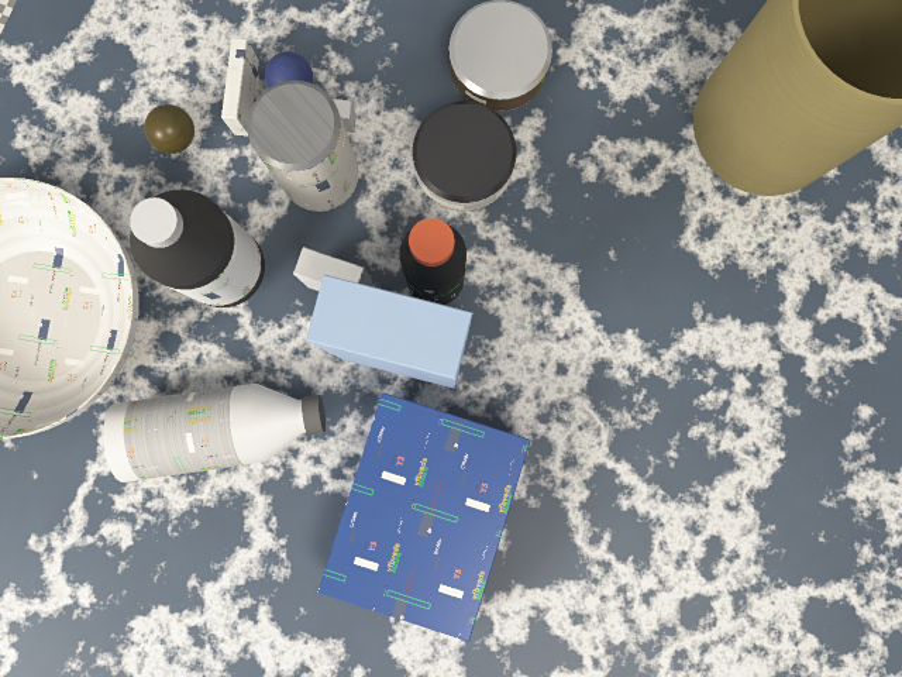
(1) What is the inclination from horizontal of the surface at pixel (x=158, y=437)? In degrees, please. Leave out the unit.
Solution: 2
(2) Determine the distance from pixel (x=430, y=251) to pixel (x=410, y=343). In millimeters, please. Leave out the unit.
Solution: 70
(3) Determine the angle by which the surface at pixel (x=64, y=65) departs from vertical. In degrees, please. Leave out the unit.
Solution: 90
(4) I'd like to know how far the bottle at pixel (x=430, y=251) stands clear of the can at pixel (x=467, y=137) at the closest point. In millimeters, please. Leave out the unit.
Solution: 35
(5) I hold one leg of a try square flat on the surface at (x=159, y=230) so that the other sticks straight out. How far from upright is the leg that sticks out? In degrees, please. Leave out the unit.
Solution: 0
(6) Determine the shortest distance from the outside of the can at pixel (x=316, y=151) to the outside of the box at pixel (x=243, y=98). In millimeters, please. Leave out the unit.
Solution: 36
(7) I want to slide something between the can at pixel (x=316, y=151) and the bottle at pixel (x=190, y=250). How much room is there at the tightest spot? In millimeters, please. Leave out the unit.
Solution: 45
